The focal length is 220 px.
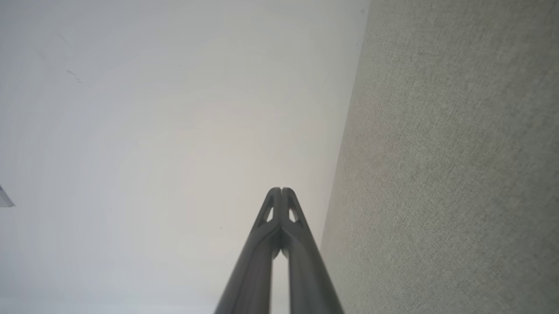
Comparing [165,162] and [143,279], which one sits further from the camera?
[143,279]

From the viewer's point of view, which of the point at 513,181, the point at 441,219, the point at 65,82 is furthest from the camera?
the point at 65,82

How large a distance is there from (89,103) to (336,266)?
66.3 cm

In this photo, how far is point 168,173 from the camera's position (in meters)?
0.602

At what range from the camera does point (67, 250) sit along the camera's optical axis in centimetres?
68.8

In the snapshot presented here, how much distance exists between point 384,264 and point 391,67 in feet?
0.710

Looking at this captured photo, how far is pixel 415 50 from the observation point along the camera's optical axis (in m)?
0.190

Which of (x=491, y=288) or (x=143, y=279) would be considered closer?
(x=491, y=288)

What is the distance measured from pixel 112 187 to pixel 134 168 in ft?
0.324

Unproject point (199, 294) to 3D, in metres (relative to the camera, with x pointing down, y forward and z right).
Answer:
(0.558, 0.853, -0.316)

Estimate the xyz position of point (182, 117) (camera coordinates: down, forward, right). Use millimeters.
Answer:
(-97, 539, -241)

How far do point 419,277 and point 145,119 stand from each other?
604mm

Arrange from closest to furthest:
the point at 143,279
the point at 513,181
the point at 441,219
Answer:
the point at 513,181 → the point at 441,219 → the point at 143,279

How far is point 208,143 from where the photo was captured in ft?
1.888

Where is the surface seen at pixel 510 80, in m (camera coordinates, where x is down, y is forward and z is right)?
(-0.041, 0.111, 0.128)

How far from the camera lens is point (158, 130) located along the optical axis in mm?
545

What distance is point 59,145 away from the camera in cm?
53.3

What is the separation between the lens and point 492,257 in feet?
0.398

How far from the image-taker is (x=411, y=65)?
0.196 m

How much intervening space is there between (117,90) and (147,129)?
10.9 cm

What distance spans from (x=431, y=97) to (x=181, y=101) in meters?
0.510

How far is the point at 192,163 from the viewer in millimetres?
594

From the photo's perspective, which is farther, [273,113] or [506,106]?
[273,113]
